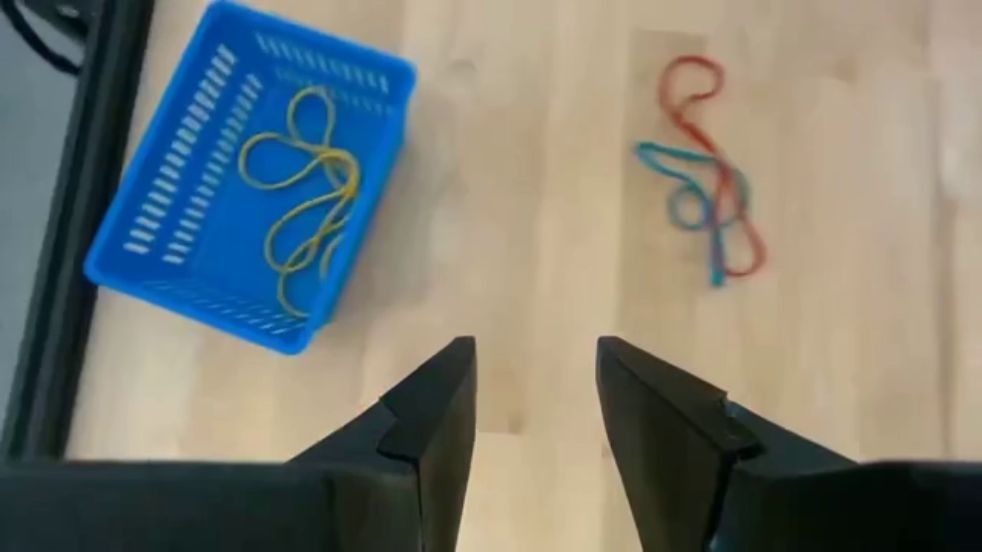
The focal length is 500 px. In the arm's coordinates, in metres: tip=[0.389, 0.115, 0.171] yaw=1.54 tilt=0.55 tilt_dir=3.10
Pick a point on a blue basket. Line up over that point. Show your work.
Blue basket: at (175, 253)
Where the gripper would land: (513, 376)
Gap right in the picture: about -0.186 m
Gap up in the picture: about 0.066 m
Picture right, in the arm's axes = (cos(yaw), sin(yaw)) = (cos(1.54), sin(1.54)) = (0.031, 1.000)
Picture up, in the arm's axes = (-sin(yaw), cos(yaw)) = (-1.000, 0.031)
Move = gap right * picture right + gap up * picture up = -0.186 * (0.031, 1.000) + 0.066 * (-1.000, 0.031) = (-0.072, -0.184) m
Goal = tip + move = (0.389, 0.115) + (-0.072, -0.184) = (0.317, -0.069) m
Length of the move = sqrt((-0.072)^2 + (-0.184)^2) = 0.198 m
Lined up before the move (within 0.02 m)? 0.198 >= 0.02, so no
